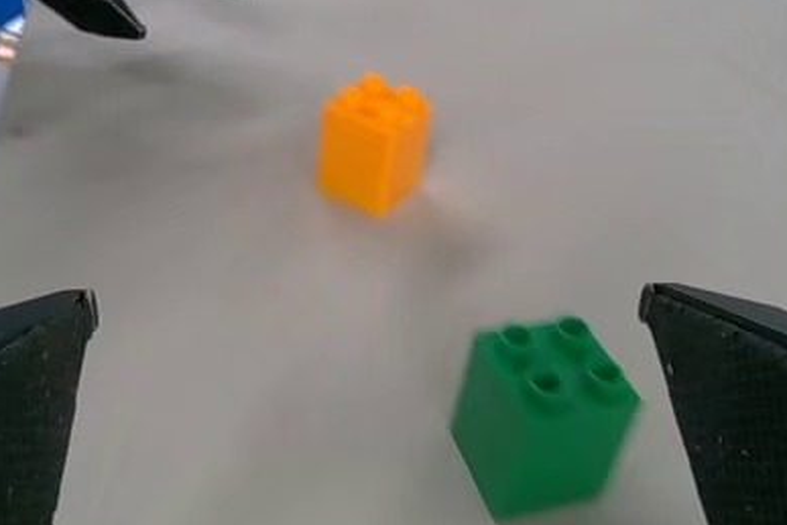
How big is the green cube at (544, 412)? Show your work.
Real size ~ 4.9 cm
Endpoints: (525, 327), (566, 504)
Size in pixels = sqrt((566 - 525)**2 + (504 - 327)**2) = 182 px
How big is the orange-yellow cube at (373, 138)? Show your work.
Real size ~ 5.1 cm
Endpoints: (363, 210), (382, 79)
Size in pixels = sqrt((382 - 363)**2 + (210 - 79)**2) = 132 px
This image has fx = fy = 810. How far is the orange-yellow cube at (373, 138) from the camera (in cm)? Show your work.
Depth = focal length * real size / size in pixels = 810 * 5.1 / 132 = 31.3 cm
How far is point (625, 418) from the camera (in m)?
0.20
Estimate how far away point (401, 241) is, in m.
0.30
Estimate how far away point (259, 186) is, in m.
0.32
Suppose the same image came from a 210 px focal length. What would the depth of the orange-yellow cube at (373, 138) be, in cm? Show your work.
Depth = focal length * real size / size in pixels = 210 * 5.1 / 132 = 8.1 cm
